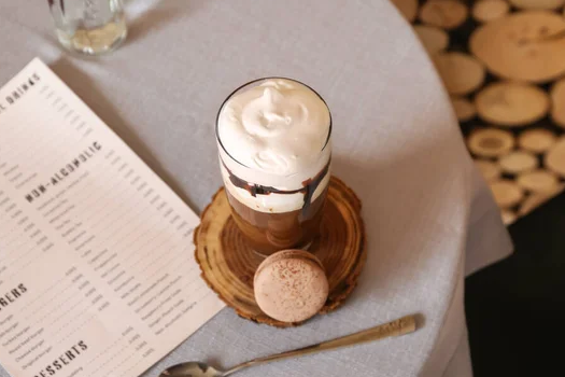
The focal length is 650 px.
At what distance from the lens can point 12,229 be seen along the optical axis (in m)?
0.64

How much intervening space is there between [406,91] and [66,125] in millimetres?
372

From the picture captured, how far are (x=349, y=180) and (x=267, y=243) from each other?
121 mm

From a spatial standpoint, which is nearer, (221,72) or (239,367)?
(239,367)

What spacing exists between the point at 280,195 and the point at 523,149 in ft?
2.96

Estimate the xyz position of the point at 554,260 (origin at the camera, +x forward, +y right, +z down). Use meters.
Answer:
(1.13, 0.47, 0.12)

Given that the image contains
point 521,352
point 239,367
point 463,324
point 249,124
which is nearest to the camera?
point 249,124

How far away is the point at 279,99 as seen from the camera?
49cm

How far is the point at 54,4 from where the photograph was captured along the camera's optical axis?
0.72m

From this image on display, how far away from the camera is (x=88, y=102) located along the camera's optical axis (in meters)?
0.71

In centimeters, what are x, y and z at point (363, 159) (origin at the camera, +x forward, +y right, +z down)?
(68, 8, -3)

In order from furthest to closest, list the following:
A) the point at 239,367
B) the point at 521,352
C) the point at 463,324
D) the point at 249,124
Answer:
the point at 521,352
the point at 463,324
the point at 239,367
the point at 249,124

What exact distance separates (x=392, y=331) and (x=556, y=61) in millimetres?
796

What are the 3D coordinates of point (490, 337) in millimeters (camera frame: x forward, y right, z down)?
(1108, 354, 254)

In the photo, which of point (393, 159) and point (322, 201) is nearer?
point (322, 201)

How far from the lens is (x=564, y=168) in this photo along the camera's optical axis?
130cm

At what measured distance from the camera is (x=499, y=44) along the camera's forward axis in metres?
1.19

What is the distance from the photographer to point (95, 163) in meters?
0.68

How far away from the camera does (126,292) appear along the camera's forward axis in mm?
615

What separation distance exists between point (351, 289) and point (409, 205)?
114 mm

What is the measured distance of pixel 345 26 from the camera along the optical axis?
752mm

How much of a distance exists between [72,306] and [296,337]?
0.21m

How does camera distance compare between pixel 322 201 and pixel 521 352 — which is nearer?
pixel 322 201
